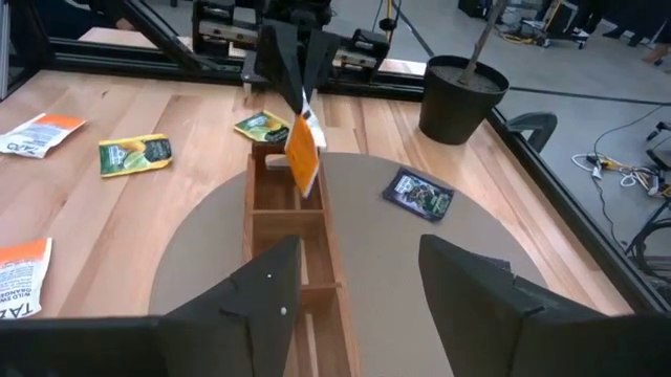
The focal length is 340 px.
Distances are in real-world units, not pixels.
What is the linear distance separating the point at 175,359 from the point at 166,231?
32.9cm

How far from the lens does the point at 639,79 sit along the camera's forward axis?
11.420 feet

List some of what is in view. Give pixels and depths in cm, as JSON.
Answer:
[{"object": "held tea sachet", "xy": [303, 153], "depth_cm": 28.4}]

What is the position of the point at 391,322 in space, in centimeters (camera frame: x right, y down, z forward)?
(5.1, 11.5, 29.5)

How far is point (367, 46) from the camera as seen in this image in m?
0.346

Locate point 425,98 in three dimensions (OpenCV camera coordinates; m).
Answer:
(0.138, -0.137, 0.507)

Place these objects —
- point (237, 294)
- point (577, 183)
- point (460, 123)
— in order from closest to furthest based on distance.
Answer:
point (237, 294)
point (460, 123)
point (577, 183)

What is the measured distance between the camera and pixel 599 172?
2.111m

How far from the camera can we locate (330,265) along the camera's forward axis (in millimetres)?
275

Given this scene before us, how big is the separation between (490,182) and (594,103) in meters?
3.238

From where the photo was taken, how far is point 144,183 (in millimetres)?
371

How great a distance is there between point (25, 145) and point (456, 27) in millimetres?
4344

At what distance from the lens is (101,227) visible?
0.322 meters

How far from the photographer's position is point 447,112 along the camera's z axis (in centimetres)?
48.0

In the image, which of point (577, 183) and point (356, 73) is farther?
point (577, 183)

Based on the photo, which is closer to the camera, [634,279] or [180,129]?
[634,279]

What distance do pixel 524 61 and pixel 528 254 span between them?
12.268ft

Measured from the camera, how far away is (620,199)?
193.4 centimetres
